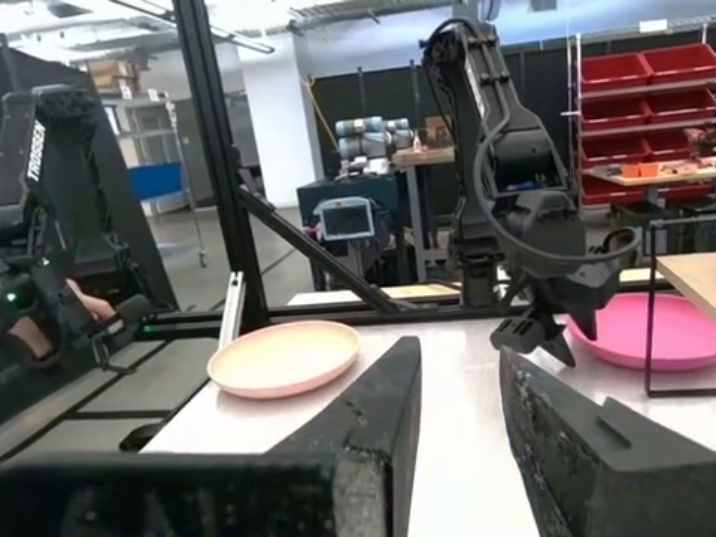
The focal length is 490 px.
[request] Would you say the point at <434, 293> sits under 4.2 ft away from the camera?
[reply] yes
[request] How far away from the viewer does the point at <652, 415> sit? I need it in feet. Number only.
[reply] 1.4
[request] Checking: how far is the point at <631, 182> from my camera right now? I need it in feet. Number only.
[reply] 7.9
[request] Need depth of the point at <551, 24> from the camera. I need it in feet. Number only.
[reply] 12.2
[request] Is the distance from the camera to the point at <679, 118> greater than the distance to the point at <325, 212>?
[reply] yes
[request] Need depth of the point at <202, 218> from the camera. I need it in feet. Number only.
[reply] 15.1
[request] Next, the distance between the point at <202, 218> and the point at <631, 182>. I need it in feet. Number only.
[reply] 11.9
